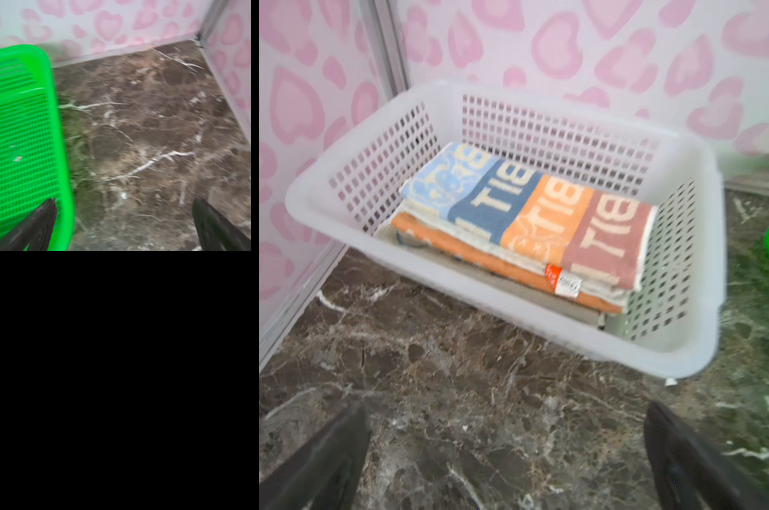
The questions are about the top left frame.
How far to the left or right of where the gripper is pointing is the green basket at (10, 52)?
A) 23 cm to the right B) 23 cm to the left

B)

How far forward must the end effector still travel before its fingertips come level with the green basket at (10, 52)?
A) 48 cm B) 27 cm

B)

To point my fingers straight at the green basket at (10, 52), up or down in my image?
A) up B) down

A)

